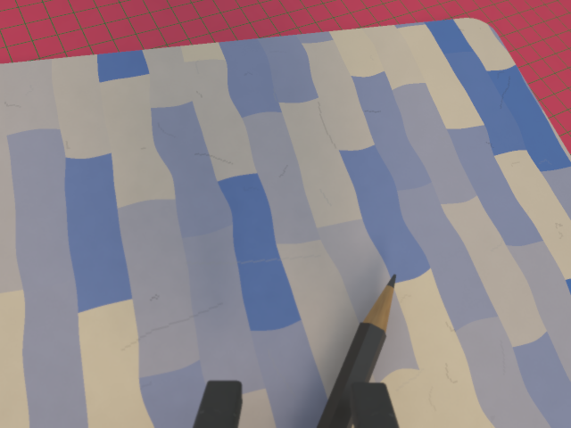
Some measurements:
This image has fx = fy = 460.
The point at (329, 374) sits 13.8 cm from the camera.
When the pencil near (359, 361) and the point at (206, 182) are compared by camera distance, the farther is the point at (206, 182).
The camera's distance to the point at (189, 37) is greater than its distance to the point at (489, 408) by 4.5 cm.
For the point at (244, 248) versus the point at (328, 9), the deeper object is the point at (328, 9).
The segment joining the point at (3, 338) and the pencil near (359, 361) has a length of 10.0 cm.
